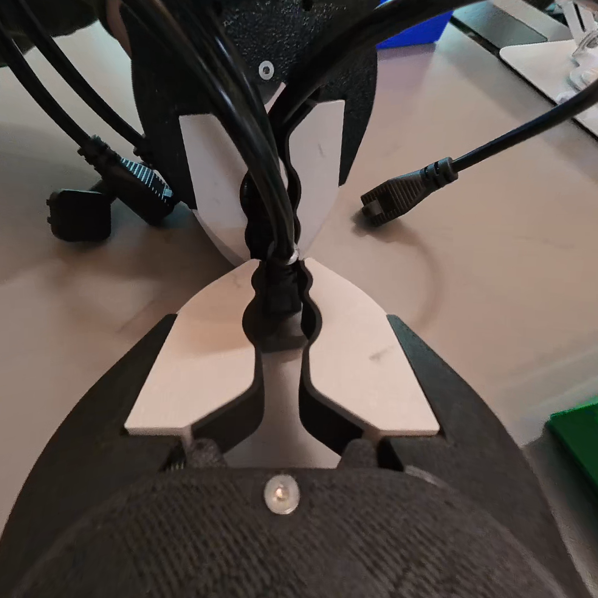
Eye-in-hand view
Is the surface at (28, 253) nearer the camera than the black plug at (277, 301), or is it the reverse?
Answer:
the black plug at (277, 301)
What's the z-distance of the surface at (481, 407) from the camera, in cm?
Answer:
7 cm
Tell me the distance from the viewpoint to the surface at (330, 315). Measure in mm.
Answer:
95 mm
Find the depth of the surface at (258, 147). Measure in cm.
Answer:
9 cm
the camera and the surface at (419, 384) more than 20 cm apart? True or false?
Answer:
false
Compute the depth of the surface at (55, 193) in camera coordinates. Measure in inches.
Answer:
7 in
